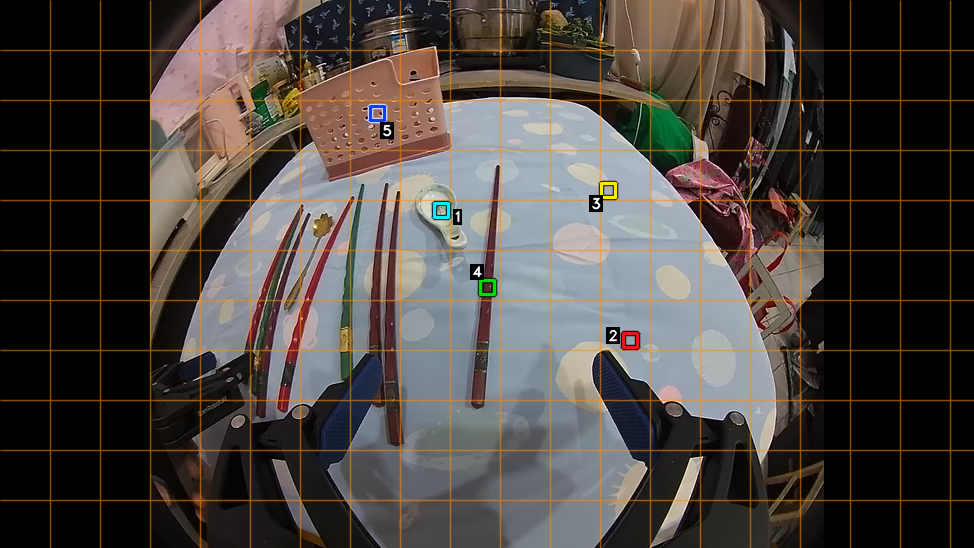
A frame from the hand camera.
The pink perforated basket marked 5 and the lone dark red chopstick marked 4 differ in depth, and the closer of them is the lone dark red chopstick.
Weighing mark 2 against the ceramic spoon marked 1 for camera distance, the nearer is mark 2.
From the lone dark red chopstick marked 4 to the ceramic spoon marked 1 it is 4 in.
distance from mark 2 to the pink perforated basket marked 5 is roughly 14 in
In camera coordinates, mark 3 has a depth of 10 in.
